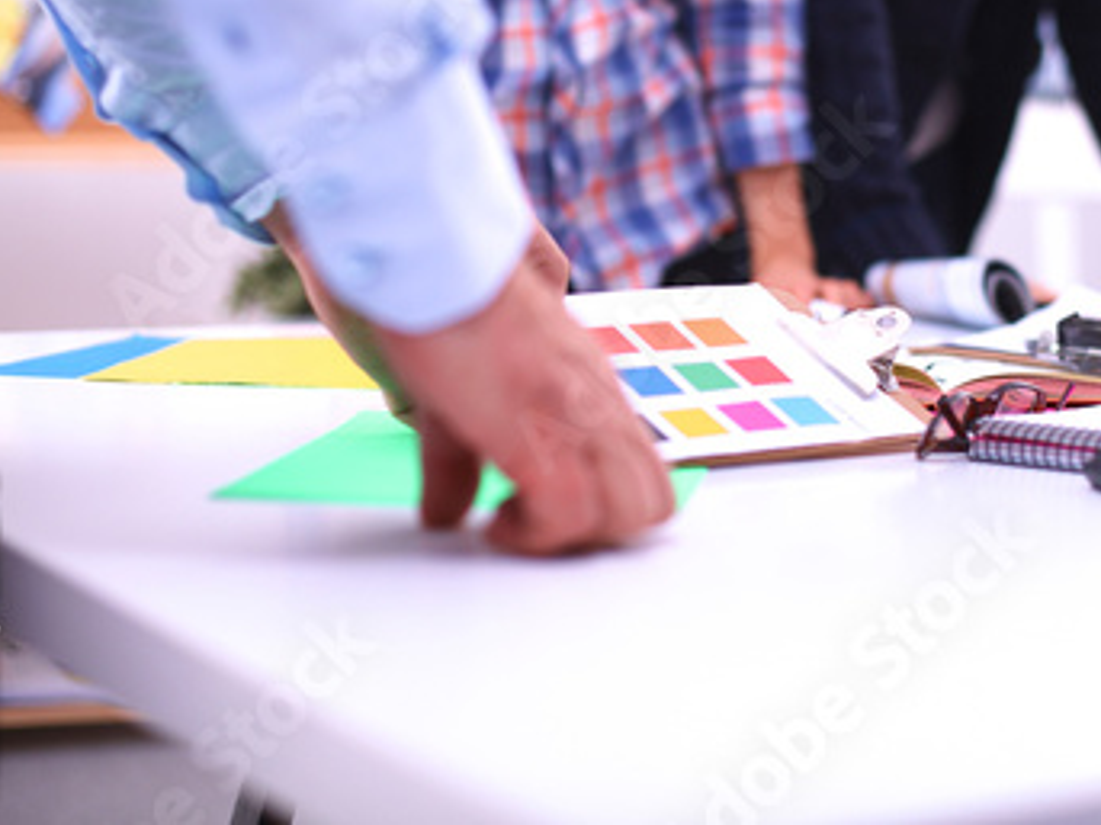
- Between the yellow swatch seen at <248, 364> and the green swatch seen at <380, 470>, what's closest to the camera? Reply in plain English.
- The green swatch, I think.
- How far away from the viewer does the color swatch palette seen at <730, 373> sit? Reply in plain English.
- 40.2 inches.
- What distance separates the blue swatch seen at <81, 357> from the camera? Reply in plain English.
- It's 50.8 inches away.
